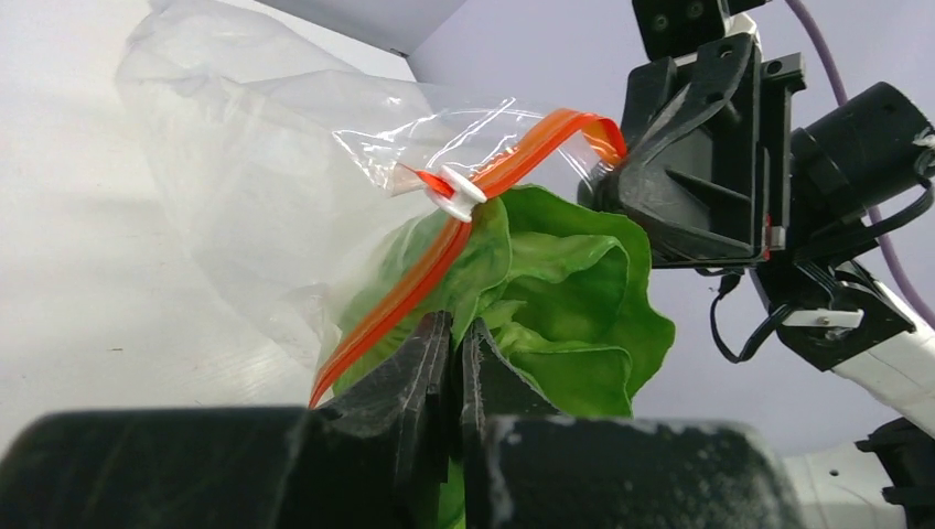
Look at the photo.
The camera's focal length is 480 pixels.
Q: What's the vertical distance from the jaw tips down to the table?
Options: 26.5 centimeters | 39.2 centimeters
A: 26.5 centimeters
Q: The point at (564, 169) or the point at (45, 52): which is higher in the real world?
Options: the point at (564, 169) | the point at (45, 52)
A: the point at (564, 169)
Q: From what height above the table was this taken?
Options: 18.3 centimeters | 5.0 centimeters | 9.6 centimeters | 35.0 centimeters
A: 35.0 centimeters
